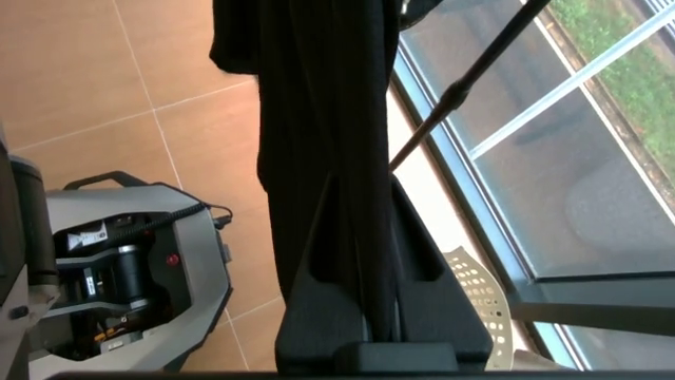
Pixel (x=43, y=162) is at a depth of 1114 mm.
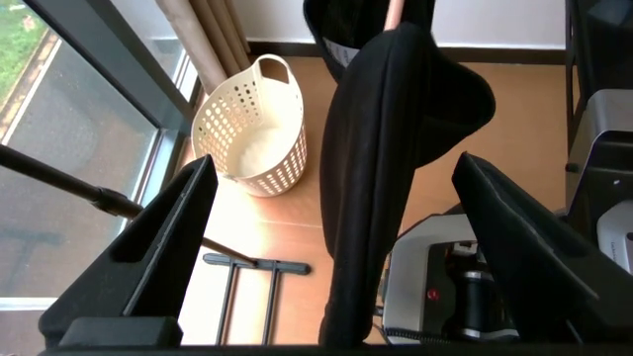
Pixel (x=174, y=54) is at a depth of 1516 mm.
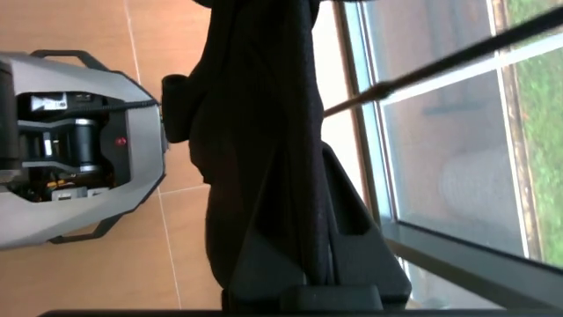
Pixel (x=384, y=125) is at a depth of 1369 mm.
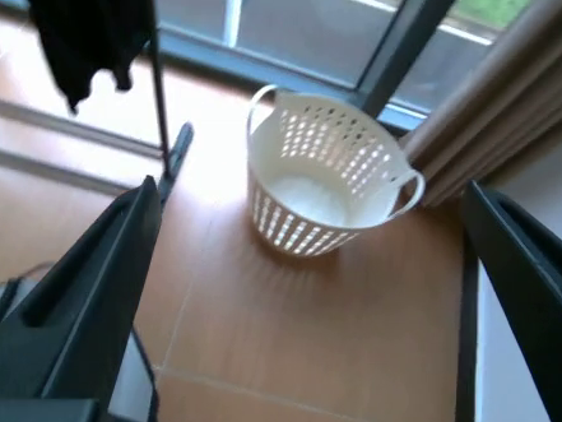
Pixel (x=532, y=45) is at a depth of 828 mm.
